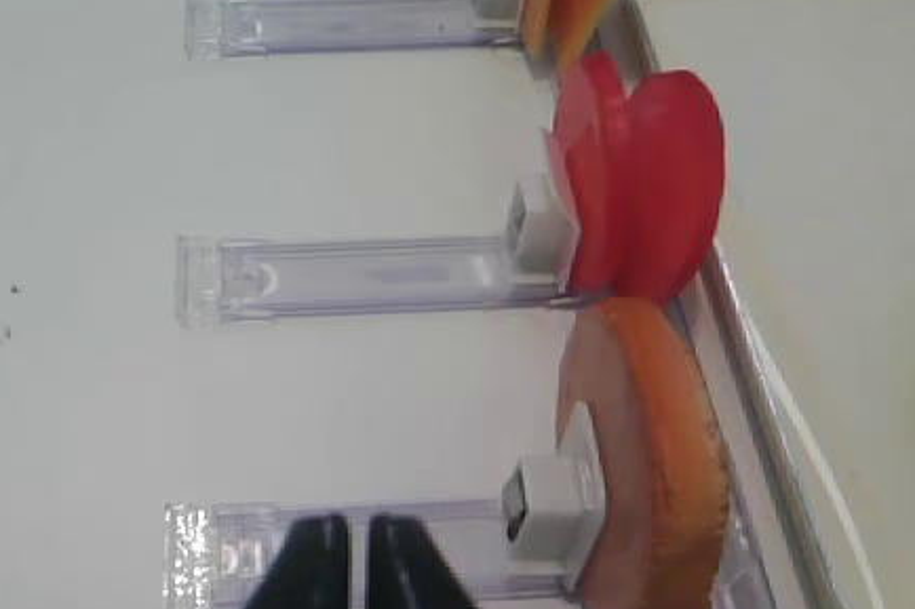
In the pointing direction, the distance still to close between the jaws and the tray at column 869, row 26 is 0.36 meters.
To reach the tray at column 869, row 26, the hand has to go right.
